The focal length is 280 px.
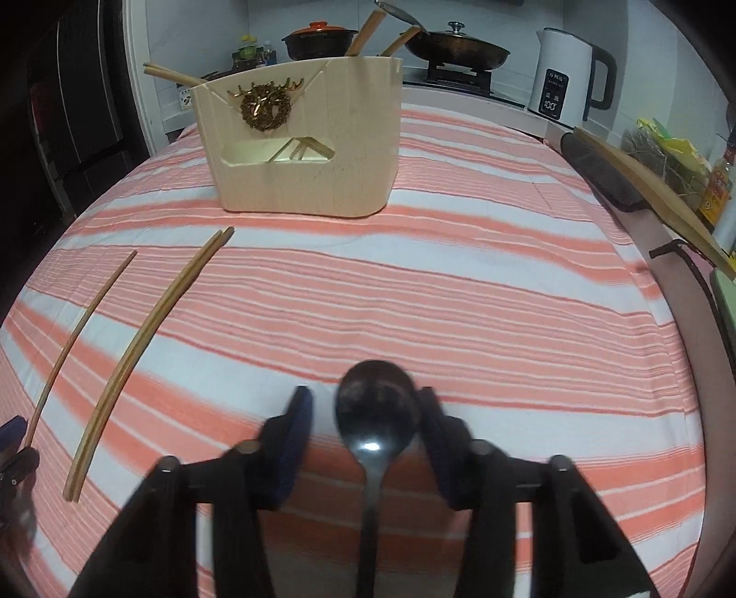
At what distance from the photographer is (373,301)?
15.8 centimetres

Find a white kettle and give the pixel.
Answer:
(566, 82)

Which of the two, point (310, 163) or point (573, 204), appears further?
point (573, 204)

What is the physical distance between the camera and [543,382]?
0.12 m

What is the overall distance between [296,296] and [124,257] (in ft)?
0.67

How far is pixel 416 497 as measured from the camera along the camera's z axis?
0.10 metres

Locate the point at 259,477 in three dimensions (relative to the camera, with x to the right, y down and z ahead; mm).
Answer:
(-29, 44, 65)

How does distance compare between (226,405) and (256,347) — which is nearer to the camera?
(226,405)

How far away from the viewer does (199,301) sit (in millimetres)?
159

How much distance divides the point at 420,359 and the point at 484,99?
627 mm

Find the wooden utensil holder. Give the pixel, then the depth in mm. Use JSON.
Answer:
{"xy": [303, 142], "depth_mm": 164}

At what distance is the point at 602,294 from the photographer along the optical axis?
6.14 inches

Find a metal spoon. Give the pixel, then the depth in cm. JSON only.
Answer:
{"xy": [375, 414], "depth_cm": 9.7}

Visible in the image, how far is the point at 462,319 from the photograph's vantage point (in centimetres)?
14.9

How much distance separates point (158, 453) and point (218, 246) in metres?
0.15

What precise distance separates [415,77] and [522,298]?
31.88 inches

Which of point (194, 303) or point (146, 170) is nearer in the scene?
point (194, 303)

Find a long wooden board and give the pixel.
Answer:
[644,184]

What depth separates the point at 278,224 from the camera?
206 millimetres

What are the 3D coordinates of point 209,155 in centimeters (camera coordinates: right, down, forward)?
(-12.8, -13.5, 18.1)

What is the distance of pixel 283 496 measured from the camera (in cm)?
6.5
